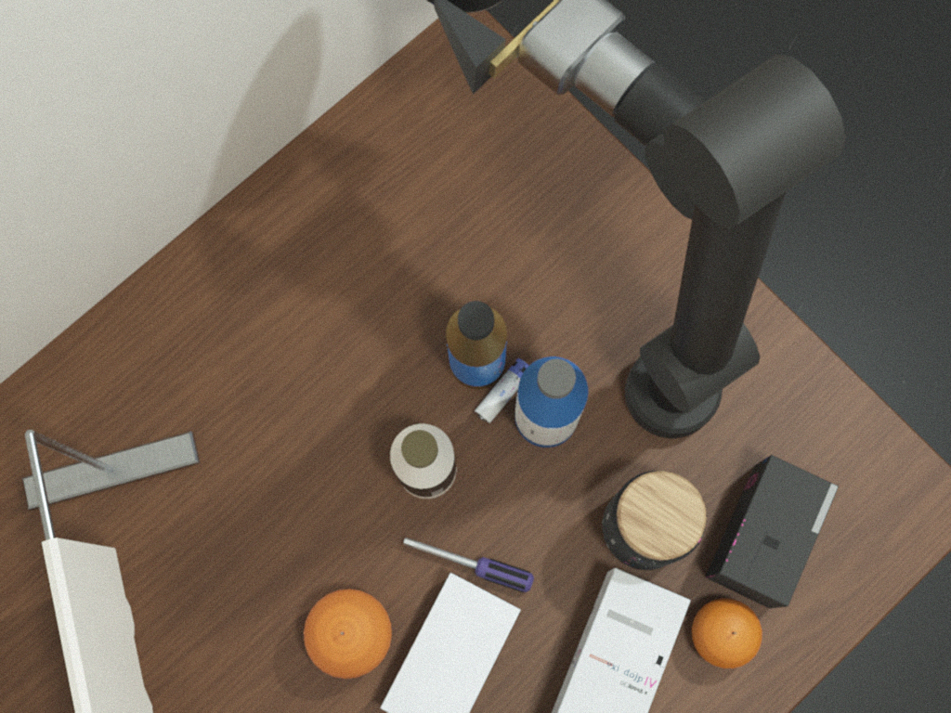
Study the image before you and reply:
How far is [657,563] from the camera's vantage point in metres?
0.998

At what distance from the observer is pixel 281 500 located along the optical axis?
110.9 cm

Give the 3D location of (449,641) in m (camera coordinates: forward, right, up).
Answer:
(1.040, -0.022, -0.246)

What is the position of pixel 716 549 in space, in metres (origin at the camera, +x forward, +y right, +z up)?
(1.095, 0.219, -0.175)

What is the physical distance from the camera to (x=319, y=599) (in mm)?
1089

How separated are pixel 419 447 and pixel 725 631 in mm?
307

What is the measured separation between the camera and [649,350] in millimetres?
955

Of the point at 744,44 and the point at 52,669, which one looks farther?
the point at 744,44

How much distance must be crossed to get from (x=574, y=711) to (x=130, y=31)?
0.637m

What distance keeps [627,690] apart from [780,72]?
56.7 cm

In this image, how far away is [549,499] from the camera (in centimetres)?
110.7

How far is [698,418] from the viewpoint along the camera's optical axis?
3.568 feet

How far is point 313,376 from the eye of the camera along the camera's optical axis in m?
1.135

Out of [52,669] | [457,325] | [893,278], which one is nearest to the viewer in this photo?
[457,325]

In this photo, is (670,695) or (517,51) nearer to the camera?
(517,51)

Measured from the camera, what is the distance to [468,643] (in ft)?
3.409

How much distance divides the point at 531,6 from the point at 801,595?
1150 millimetres

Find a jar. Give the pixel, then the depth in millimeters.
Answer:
(654,520), 987 millimeters
